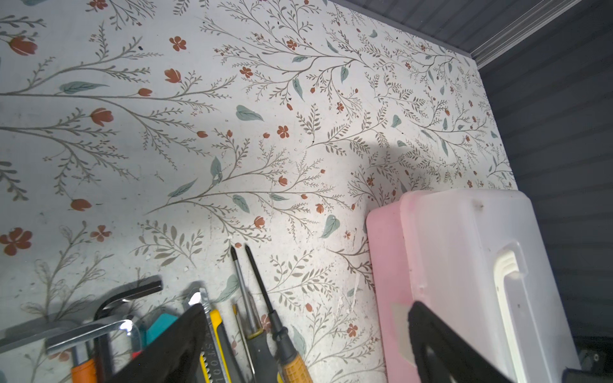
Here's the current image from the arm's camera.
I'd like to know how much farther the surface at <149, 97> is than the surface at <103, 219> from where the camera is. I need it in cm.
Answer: 3.5
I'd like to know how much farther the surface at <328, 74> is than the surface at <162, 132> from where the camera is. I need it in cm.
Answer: 11.8
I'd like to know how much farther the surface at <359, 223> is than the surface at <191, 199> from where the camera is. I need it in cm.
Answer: 8.1
